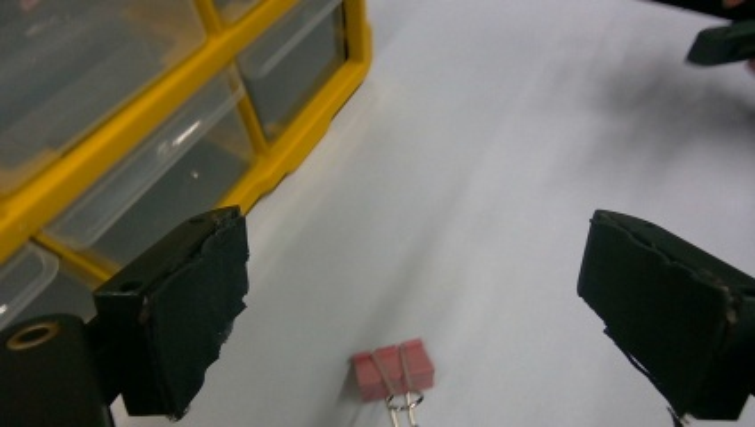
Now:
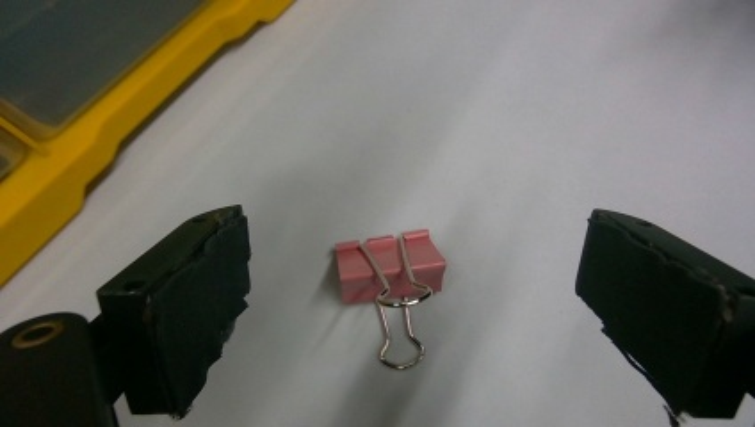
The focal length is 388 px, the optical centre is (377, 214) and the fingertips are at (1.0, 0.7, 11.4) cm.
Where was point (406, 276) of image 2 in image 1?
[406, 382]
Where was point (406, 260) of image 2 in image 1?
[405, 367]
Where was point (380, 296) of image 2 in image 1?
[388, 400]
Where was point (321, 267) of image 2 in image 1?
[342, 373]
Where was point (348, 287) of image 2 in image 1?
[364, 389]
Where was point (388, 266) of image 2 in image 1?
[392, 371]
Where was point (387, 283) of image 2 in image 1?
[392, 387]
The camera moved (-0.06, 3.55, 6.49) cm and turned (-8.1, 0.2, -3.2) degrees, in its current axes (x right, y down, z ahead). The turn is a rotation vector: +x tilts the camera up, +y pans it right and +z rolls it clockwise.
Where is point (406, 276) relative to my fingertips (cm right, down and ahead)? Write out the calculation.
In image 1: (406, 382)
Lens distortion: small
Corrected for the turn = (406, 382) rotated by (8.1, -0.2, 3.2) degrees = (396, 321)
Shift in y = 321 − 276 = 45 px
Pixels from centre = 321 − 214 = 107 px
Depth = (focal length × move down − pixels from centre × move ahead) ÷ shift = (388 × 3.55 − 107 × 6.49) ÷ 45 = (1377.4 − 694.43) ÷ 45 = 682.97 ÷ 45 = 15.2 cm
Right of the camera = (x − centre x) × depth ÷ focal length = (406 − 377) × 15.2 ÷ 388 = 1.1 cm
Down from the camera = (y − centre y) × depth ÷ focal length = (276 − 214) × 15.2 ÷ 388 = 2.4 cm
From the fingertips = (right, down, depth) − fingertips = (1.1, 2.4, 15.2) − (1.0, 0.7, 11.4) = (0.1, 1.7, 3.8) cm
Between the fingers? no
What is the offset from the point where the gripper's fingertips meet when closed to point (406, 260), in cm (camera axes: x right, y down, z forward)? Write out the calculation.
In image 1: (405, 367)
Lens distortion: small
Corrected for the turn = (405, 367) rotated by (8.1, -0.2, 3.2) degrees = (396, 308)
Shift in y = 308 − 260 = 48 px
Pixels from centre = 308 − 214 = 94 px
Depth = (focal length × move down − pixels from centre × move ahead) ÷ shift = (388 × 3.55 − 94 × 6.49) ÷ 48 = (1377.4 − 610.06) ÷ 48 = 767.34 ÷ 48 = 16.0 cm
Right of the camera = (x − centre x) × depth ÷ focal length = (406 − 377) × 16.0 ÷ 388 = 1.2 cm
Down from the camera = (y − centre y) × depth ÷ focal length = (260 − 214) × 16.0 ÷ 388 = 1.9 cm
From the fingertips = (right, down, depth) − fingertips = (1.2, 1.9, 16.0) − (1.0, 0.7, 11.4) = (0.2, 1.2, 4.6) cm
Between the fingers? no
